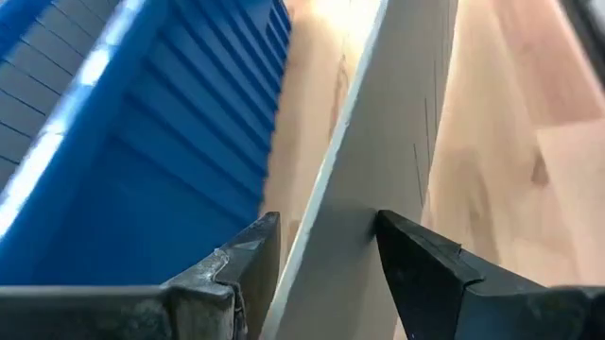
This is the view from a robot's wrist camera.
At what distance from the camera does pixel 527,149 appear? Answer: 10.0 inches
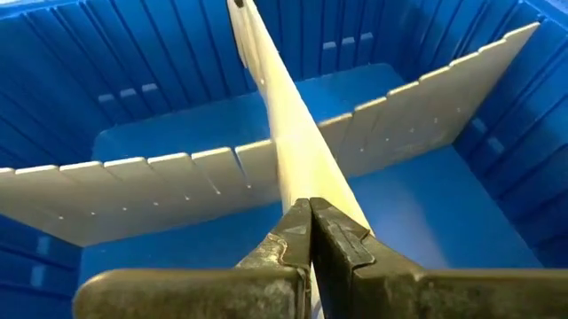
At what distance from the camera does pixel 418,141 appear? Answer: 11.3 inches
